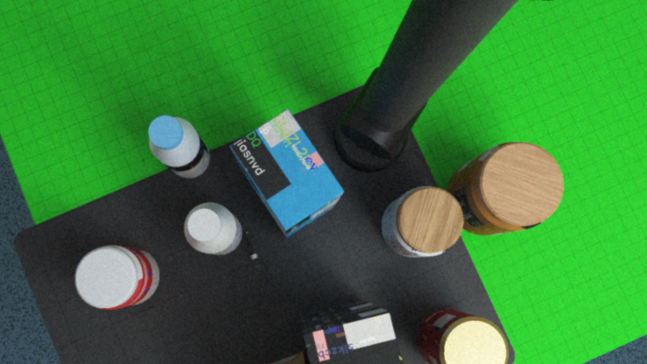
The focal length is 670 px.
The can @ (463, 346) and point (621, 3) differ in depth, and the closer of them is the can @ (463, 346).
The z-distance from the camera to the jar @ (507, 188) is 638 mm.
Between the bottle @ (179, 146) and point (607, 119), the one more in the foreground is the bottle @ (179, 146).
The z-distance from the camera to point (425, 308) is 755 mm.
